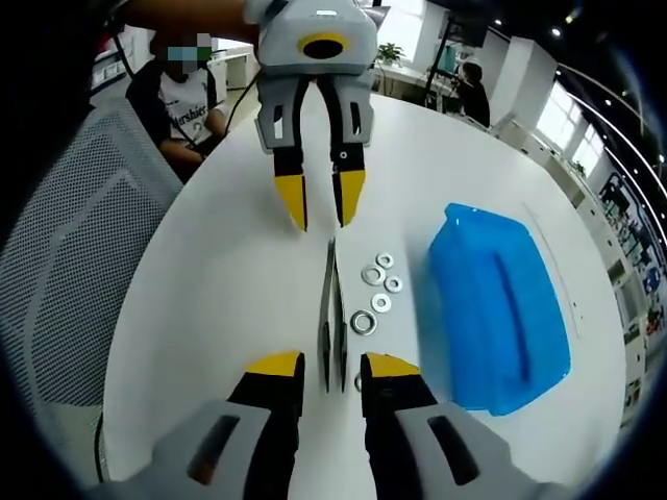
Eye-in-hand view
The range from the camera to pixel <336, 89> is 0.127 m.
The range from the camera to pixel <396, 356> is 0.142 m.
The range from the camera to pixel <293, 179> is 0.151 m.
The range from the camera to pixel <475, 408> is 0.098 m.
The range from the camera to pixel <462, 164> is 0.341 m.
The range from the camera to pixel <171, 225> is 0.178 m.
